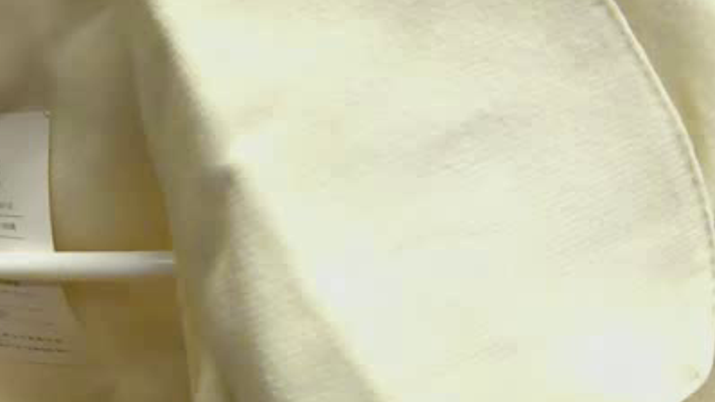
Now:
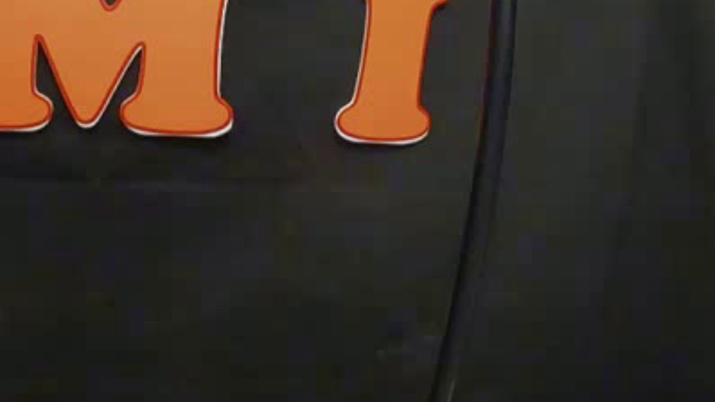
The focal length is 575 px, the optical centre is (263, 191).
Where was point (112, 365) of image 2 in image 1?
out of view
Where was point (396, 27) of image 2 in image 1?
hidden
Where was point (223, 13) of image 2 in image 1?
hidden
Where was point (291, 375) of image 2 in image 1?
hidden
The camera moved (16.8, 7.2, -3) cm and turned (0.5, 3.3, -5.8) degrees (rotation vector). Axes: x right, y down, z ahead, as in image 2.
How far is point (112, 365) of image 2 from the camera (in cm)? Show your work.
Match in image 1: out of view, so can't triangulate
Depth ~ 87.8 cm
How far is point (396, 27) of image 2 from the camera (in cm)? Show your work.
Match in image 1: hidden, so can't triangulate
Depth ~ 88.4 cm
